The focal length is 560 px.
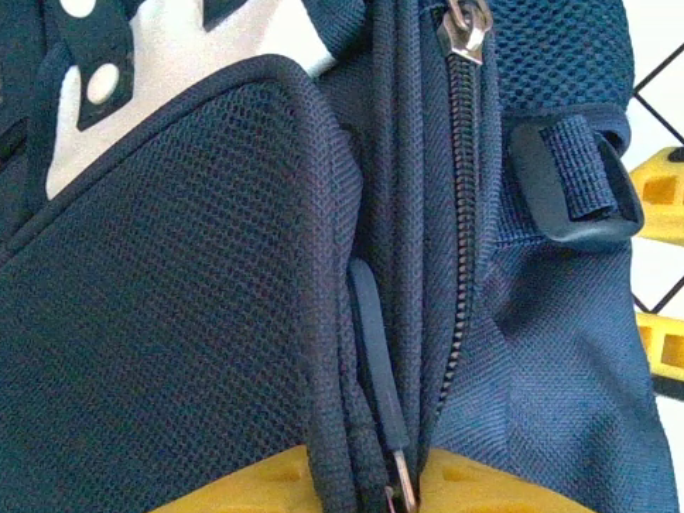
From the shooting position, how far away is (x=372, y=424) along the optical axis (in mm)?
85

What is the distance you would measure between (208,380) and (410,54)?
7.8 centimetres

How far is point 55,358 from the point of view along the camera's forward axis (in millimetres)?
148

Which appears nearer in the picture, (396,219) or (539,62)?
(396,219)

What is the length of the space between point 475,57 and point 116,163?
0.088 m

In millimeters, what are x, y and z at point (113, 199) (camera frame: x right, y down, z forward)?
(-56, -14, 138)

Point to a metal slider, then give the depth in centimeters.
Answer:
(396, 509), 7.5 centimeters

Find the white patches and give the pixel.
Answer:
(178, 28)

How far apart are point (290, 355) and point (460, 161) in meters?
0.048

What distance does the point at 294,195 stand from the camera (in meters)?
0.102

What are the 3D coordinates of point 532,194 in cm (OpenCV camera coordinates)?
(4.7, -1.5, 13.9)

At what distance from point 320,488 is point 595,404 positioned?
86 millimetres

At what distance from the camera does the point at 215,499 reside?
0.071 meters

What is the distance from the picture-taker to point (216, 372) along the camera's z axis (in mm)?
118

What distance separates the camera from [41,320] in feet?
0.500

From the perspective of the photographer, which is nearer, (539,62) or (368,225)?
(368,225)

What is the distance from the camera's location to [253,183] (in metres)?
0.114

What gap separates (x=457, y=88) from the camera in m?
0.106

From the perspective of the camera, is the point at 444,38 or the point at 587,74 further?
the point at 587,74
